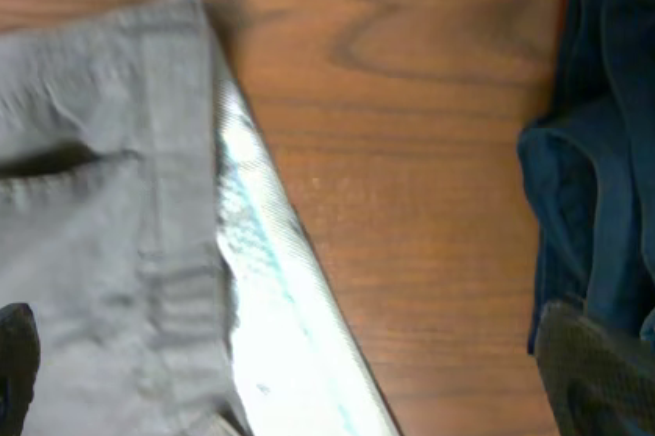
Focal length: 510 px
Operator: Suppose the lens faces north horizontally: is the grey cloth located at (0, 177) more to the east or west of the image centre?
Robot: west
Operator: Viewed in portrait after a clockwise quarter-turn, does the navy garment located at (654, 152) lie toward the top or bottom?
Robot: bottom
